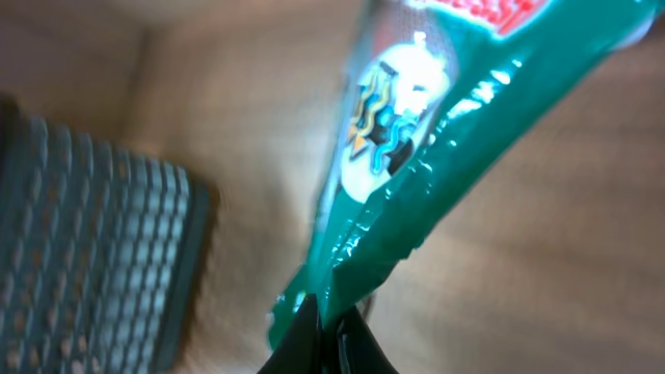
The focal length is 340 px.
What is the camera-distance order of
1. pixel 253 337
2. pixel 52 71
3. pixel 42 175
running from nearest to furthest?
pixel 42 175, pixel 253 337, pixel 52 71

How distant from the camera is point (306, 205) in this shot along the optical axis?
42.4 centimetres

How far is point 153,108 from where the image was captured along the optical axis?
2.242 ft

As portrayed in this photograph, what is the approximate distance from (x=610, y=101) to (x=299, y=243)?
333mm

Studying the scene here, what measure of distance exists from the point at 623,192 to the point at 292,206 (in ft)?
1.076

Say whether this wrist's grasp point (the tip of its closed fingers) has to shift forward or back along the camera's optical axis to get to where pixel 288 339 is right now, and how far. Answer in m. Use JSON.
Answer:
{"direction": "back", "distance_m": 0.028}

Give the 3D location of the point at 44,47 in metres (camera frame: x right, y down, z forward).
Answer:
(-0.556, -0.270, 0.650)

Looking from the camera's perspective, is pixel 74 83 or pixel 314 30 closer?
pixel 314 30

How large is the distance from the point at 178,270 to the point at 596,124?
533mm

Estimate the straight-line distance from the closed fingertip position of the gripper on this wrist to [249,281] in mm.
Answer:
388

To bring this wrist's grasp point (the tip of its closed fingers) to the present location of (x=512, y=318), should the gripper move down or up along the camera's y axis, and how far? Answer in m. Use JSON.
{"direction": "down", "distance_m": 0.077}

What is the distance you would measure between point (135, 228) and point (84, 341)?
144 millimetres

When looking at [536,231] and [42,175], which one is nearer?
[536,231]

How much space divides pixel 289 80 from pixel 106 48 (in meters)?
0.521

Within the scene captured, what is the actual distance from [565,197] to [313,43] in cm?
35.5

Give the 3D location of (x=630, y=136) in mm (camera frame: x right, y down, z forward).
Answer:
(233, -38, 259)

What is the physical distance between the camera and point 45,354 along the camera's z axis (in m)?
0.372

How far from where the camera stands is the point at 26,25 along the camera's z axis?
24.75 inches

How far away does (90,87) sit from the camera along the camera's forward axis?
71.4 centimetres

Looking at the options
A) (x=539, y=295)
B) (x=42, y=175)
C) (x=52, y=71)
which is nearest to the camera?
(x=539, y=295)

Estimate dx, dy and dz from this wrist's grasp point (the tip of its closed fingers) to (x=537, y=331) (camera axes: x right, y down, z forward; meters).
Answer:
(0.169, 0.084, 0.176)

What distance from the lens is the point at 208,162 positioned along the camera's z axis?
21.67 inches

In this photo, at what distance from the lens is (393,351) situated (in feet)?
1.090

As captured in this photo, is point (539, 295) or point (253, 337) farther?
point (253, 337)

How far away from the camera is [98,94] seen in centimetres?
72.4

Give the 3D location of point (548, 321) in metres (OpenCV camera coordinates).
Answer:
(0.175, 0.109, 0.268)

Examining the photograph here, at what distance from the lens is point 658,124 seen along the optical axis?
0.824 ft
